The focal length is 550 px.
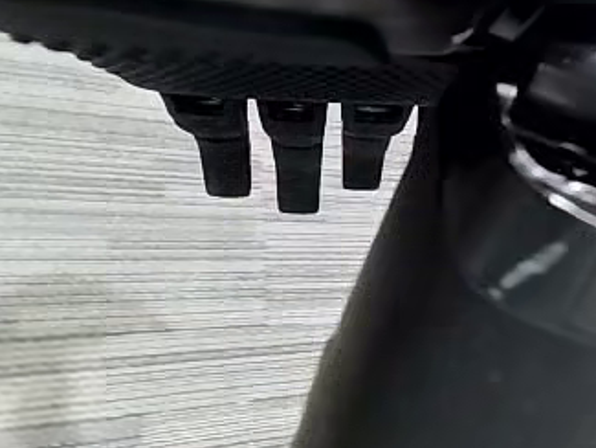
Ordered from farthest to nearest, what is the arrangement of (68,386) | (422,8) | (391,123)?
(68,386) → (391,123) → (422,8)

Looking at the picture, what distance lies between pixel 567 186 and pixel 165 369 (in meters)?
0.618

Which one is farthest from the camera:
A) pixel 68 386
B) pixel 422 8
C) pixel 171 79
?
pixel 68 386

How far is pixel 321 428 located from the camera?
0.310 feet

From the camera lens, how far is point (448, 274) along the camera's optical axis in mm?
68

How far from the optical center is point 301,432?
10.4 cm

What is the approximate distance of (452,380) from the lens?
2.80 inches

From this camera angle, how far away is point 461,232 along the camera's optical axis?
66 mm

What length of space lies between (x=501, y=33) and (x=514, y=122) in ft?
0.034

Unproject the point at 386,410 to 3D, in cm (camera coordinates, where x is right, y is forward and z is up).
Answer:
(1.3, 8.0, -2.7)

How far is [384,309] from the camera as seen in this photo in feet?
0.260

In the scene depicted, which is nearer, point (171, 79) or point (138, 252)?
point (171, 79)

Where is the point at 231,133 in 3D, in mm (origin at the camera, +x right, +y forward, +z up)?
(-16, 139, 23)

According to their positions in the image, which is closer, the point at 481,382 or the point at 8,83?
the point at 481,382

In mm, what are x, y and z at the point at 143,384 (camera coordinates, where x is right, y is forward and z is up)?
(-160, 623, -169)

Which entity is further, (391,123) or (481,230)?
(391,123)

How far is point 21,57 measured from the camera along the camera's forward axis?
0.683 meters

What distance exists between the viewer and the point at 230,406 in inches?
24.95

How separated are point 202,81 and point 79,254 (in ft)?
1.968

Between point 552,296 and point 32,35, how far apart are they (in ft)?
0.229

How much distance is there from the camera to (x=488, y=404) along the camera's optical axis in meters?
0.070

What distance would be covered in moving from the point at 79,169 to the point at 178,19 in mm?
645

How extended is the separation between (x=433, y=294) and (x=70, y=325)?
0.613 m
